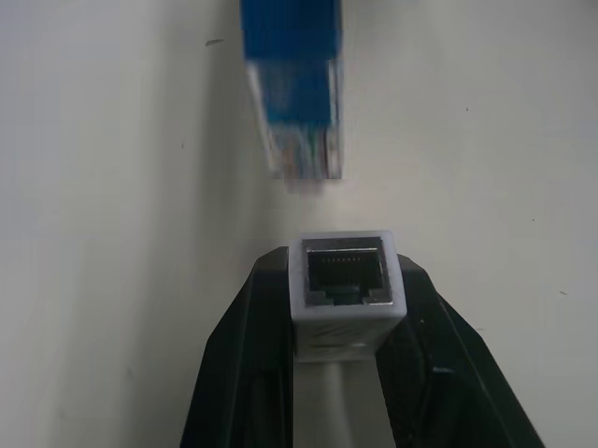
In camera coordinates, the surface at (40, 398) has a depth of 95mm.
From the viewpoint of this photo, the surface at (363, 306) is 67mm away.
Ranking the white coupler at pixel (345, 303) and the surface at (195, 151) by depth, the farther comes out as the surface at (195, 151).
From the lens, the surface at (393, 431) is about 76mm away.
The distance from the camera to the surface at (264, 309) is 69mm.
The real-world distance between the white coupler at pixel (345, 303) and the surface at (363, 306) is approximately 3mm.
